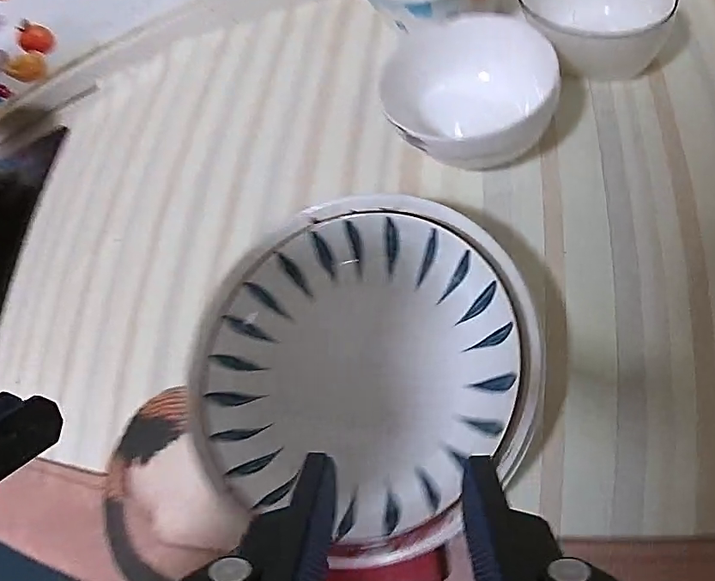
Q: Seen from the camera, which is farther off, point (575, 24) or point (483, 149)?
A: point (575, 24)
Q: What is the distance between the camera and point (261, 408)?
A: ~29.6cm
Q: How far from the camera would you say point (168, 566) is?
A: ~30.5cm
